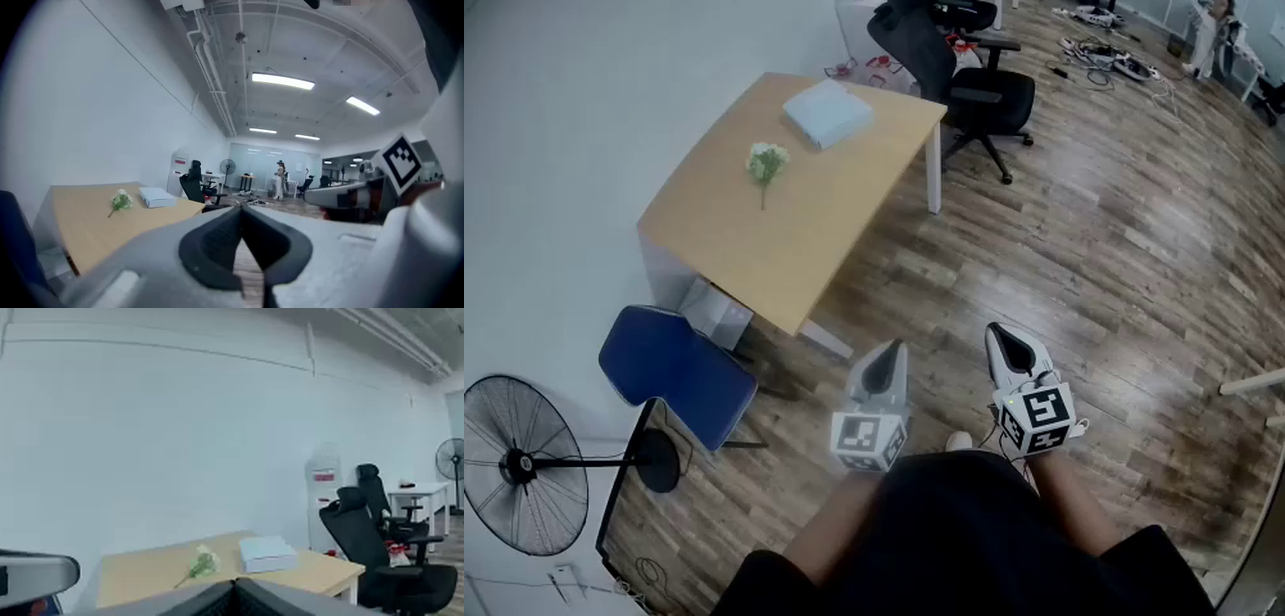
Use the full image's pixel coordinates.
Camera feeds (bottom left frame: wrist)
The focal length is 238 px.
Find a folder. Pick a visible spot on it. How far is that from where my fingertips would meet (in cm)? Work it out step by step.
Where the fingertips would meet: pixel (222, 577), depth ~ 10.7 cm
Folder: pixel (269, 557), depth ~ 98.7 cm
Forward = object depth - fingertip depth = 98.7 - 10.7 = 88.0 cm
Right of the fingertips ~ 14.8 cm
Down from the fingertips ~ 34.3 cm
Distance = sqrt(forward**2 + right**2 + down**2) = sqrt(88.0**2 + 14.8**2 + 34.3**2) = 95.6 cm
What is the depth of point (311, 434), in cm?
218.4
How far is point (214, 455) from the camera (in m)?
1.690
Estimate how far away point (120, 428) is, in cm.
140.0
